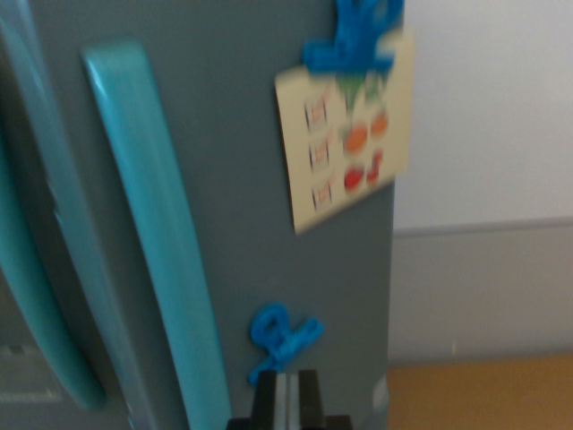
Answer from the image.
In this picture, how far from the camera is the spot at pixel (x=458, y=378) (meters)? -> 0.593
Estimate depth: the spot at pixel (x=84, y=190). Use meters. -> 0.176
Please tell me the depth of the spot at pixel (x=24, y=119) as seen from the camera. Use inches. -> 8.8
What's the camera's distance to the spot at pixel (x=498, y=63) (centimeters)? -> 41.4
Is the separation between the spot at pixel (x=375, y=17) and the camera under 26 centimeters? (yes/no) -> yes
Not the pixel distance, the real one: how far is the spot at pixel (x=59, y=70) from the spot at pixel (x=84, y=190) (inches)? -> 1.5
